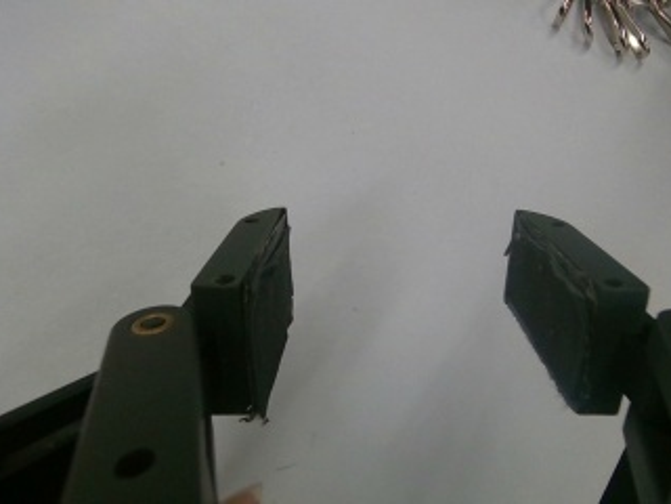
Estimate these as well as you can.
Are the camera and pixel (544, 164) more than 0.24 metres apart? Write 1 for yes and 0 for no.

0

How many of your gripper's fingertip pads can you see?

I can see two fingertip pads.

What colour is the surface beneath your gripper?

The surface is a plain whitish grey.

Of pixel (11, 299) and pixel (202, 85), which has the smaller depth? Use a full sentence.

Looking at pixel (11, 299) and pixel (202, 85), the camera sits closer to pixel (11, 299).

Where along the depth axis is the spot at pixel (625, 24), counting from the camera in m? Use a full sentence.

The spot at pixel (625, 24) is at a depth of 0.205 metres.

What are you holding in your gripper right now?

Nothing, it's empty.

